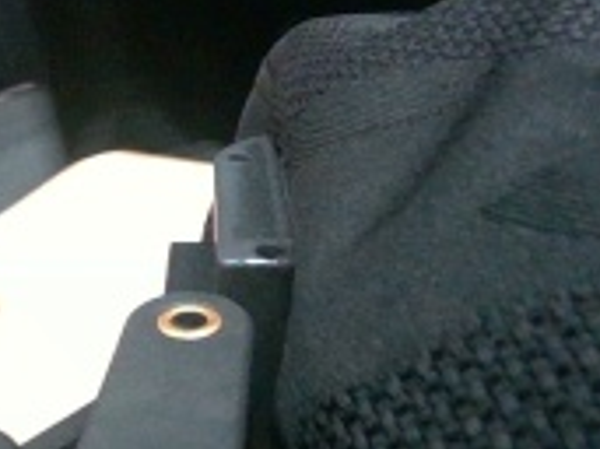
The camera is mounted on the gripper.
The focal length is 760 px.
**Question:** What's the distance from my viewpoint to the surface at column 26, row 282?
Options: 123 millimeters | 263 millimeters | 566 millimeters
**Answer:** 566 millimeters

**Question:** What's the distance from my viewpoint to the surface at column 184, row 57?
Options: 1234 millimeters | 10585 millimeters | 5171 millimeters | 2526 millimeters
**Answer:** 1234 millimeters

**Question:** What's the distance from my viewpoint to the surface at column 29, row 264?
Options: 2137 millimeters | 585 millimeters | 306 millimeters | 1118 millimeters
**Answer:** 585 millimeters

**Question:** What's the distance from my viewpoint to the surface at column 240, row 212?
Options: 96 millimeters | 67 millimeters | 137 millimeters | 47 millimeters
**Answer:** 96 millimeters

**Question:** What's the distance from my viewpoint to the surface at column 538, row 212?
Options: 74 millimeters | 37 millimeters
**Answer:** 74 millimeters

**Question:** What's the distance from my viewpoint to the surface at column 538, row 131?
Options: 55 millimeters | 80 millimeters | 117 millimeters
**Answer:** 80 millimeters

